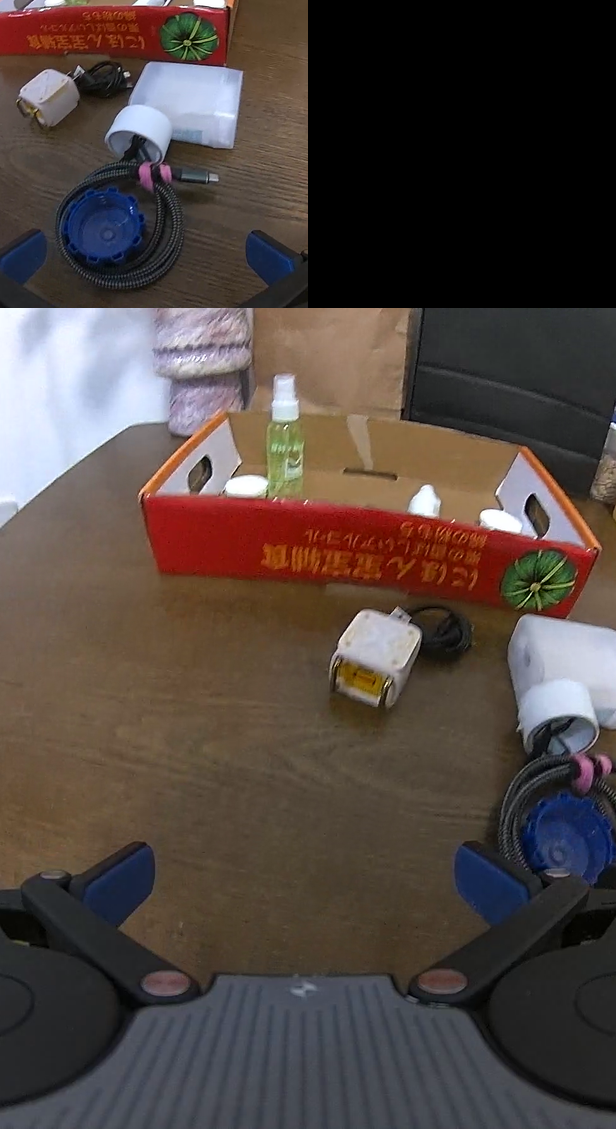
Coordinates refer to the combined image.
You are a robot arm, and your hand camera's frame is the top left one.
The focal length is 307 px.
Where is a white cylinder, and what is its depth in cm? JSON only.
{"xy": [141, 133], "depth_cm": 21.0}
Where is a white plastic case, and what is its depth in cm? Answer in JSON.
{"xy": [192, 106], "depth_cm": 22.2}
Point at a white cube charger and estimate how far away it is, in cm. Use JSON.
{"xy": [47, 104], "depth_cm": 26.1}
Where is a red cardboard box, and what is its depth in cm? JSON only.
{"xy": [105, 38], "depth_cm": 31.0}
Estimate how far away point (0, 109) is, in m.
0.310
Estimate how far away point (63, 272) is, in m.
0.200
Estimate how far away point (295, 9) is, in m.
0.374
